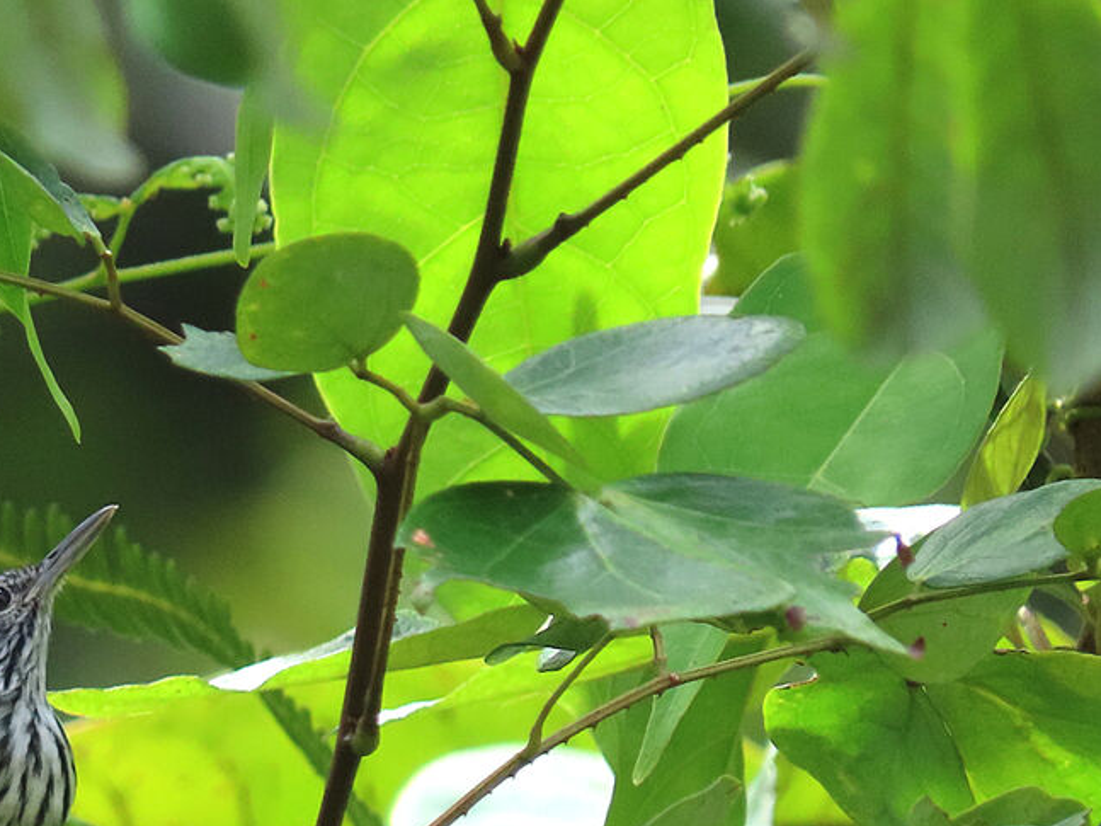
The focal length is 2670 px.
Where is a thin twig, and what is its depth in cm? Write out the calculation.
Location: (645, 172)
Endpoints: (502, 275), (812, 51)
Size in the image = √((812 - 502)² + (275 - 51)²) = 382 px
True size ≈ 5.0 cm
Distance from the camera = focal length · true size / size in the image = 2670 · 5.0 / 382 = 34.9 cm
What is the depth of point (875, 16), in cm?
26.5
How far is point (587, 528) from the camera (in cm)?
32.1
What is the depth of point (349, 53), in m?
0.426
